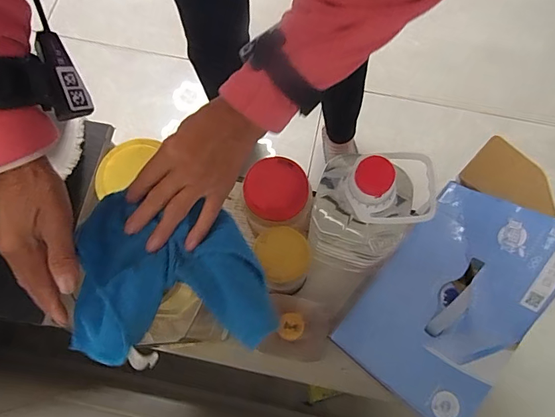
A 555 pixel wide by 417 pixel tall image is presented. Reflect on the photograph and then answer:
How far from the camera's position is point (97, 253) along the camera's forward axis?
1.189 feet

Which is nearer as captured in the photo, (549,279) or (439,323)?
(549,279)

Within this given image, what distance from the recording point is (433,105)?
3.559ft

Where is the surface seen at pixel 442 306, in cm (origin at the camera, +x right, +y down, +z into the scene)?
(20.2, 12.0, 49.3)

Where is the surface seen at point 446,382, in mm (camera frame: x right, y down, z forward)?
(199, 204, 473)

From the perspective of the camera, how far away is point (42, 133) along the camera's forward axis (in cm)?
32.0

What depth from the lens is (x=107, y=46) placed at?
1101mm

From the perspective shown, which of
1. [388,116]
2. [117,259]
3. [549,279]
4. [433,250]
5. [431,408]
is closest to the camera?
[117,259]

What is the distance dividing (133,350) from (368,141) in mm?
860

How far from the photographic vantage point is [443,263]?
0.517 m

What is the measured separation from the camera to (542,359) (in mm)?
996

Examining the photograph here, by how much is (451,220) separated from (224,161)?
1.085ft

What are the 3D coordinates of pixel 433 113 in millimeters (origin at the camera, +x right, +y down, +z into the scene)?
(420, -256, 1079)

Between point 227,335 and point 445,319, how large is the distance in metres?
0.310

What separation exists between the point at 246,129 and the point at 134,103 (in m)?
0.836

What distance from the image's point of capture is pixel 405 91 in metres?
1.091

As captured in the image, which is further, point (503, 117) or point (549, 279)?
point (503, 117)

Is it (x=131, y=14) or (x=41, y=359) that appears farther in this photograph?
(x=131, y=14)

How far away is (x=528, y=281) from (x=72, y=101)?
1.599ft

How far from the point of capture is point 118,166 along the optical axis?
0.543m

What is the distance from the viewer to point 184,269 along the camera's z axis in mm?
361

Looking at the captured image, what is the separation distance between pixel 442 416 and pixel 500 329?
0.406ft

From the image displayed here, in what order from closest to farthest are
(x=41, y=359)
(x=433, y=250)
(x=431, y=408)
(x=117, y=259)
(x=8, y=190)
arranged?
(x=8, y=190), (x=117, y=259), (x=431, y=408), (x=433, y=250), (x=41, y=359)
